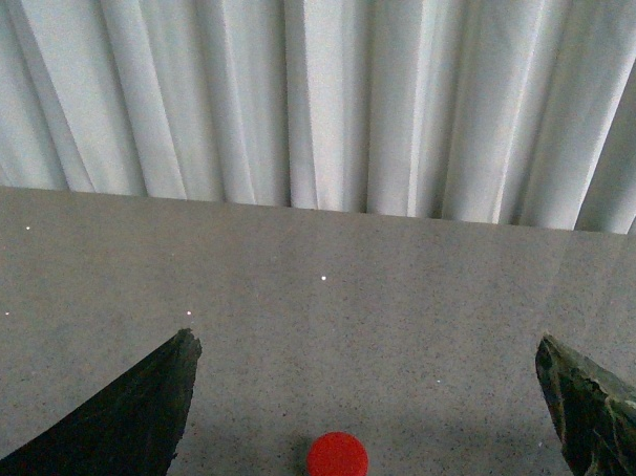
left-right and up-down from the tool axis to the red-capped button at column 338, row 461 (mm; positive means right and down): [-1, 166]
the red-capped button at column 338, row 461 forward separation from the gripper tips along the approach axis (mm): 81
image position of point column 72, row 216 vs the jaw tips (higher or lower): higher
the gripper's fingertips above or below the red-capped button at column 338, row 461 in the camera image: above
